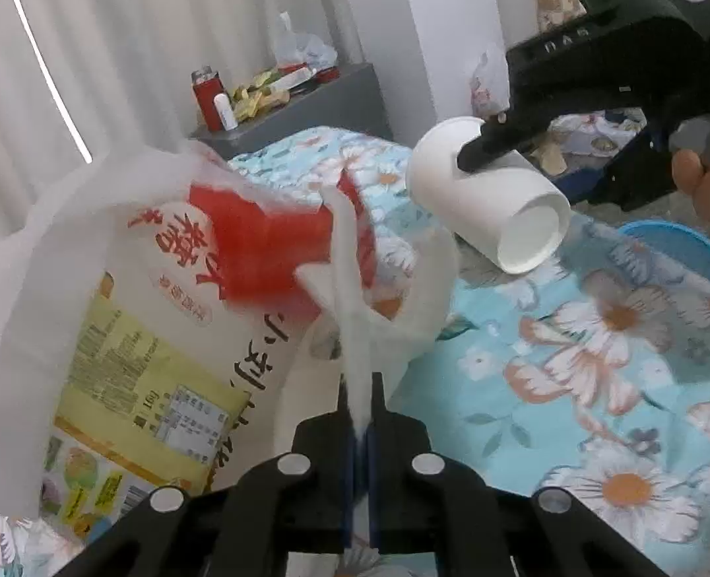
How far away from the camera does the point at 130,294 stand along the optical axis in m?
0.142

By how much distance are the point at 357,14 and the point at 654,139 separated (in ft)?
4.547

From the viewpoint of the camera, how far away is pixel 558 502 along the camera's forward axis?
0.063m

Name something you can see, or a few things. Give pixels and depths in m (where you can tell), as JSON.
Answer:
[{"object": "floral-cloth table", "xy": [591, 369], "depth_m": 0.169}, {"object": "cup", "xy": [485, 204], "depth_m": 0.204}, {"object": "white plastic bag", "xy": [354, 290]}, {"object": "grey cabinet", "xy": [307, 111], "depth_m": 1.056}]

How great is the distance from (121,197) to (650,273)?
28.0 cm

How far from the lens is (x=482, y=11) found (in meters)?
1.276

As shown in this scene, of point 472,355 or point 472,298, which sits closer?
point 472,355

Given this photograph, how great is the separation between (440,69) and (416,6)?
0.249 metres

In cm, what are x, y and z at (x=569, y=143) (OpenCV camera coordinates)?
(73.5, -49.9, 119.0)

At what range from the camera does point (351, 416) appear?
100 mm

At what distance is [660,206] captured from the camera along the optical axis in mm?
908

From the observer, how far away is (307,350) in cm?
19.1

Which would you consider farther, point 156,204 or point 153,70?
point 153,70

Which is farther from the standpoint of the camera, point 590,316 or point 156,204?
point 590,316

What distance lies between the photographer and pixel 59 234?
112mm

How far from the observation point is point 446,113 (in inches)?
52.72

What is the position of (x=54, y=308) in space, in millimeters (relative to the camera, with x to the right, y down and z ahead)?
(-94, 6, 100)

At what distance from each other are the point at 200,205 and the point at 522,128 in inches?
6.34
